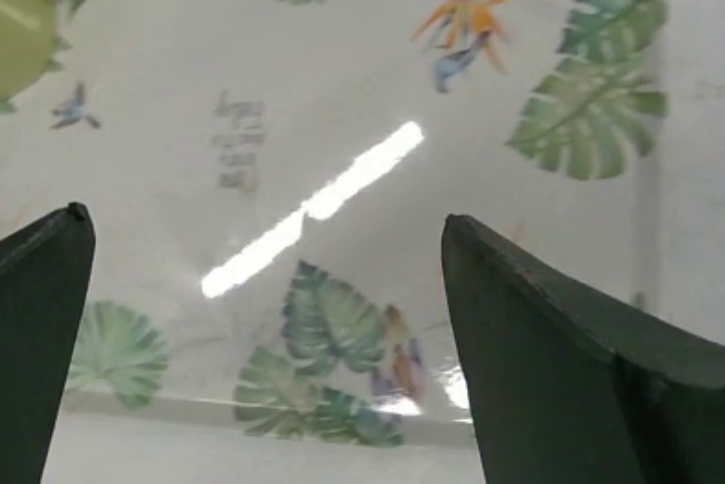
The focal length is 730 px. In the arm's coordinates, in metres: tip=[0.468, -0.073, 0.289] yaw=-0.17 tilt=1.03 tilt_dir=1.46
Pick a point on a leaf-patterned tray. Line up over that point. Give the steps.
Leaf-patterned tray: at (287, 81)
Going straight down, the gripper lands at: (331, 240)
Error right in the image ≈ -0.025 m
Error up in the image ≈ 0.092 m
Image right, in the arm's axes = (cos(yaw), sin(yaw)) = (cos(-0.17), sin(-0.17)) = (0.986, -0.169)
Image up, in the arm's axes = (-sin(yaw), cos(yaw)) = (0.169, 0.986)
Move = error right · image right + error up · image up = -0.025 · (0.986, -0.169) + 0.092 · (0.169, 0.986) = (-0.009, 0.095) m
Target = tip + move = (0.468, -0.073) + (-0.009, 0.095) = (0.459, 0.022) m
Distance to move = √((-0.009)² + 0.095²) = 0.095 m
Lined up before moving (within 0.02 m)? 0.095 ≥ 0.02, so no
